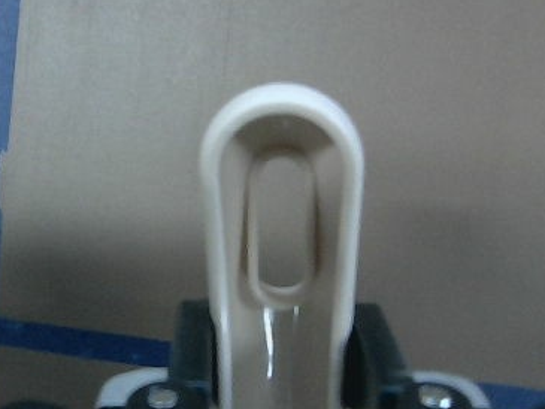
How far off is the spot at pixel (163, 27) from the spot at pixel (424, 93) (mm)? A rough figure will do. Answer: Approx. 91 mm.
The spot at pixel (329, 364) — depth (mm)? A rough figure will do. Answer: Approx. 150 mm.
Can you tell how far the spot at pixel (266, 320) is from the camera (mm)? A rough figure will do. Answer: Approx. 163 mm.
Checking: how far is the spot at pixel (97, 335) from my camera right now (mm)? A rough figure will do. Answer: Approx. 235 mm.
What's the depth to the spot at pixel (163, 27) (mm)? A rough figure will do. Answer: Approx. 234 mm.
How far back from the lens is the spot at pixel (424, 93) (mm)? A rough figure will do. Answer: Approx. 228 mm.
